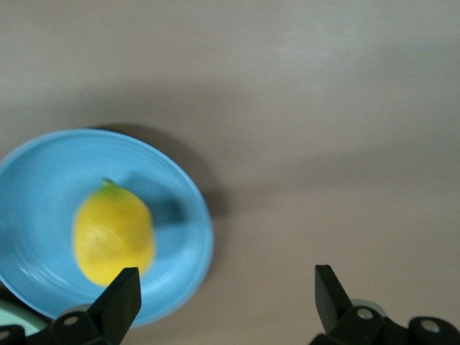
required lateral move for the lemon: Left.
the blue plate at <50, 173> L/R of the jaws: Left.
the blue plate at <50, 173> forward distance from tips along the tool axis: 10.3 centimeters.
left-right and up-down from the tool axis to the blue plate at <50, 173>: 16.2 centimeters to the left, then 3.7 centimeters up.
